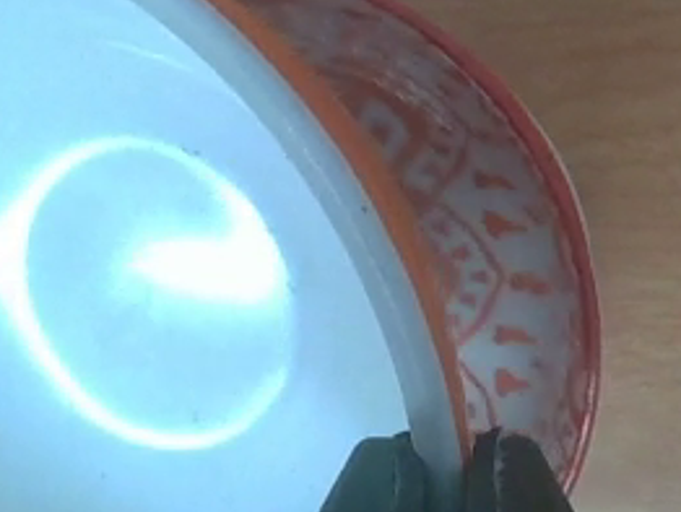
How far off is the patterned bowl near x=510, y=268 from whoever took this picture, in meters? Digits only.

0.143

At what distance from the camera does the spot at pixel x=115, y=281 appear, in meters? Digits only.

0.150

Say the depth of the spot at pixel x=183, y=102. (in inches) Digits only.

5.2

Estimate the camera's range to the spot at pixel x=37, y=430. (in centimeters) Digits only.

15.6

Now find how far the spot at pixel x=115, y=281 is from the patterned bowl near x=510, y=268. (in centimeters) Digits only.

5.6

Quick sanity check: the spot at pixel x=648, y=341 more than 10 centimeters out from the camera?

yes

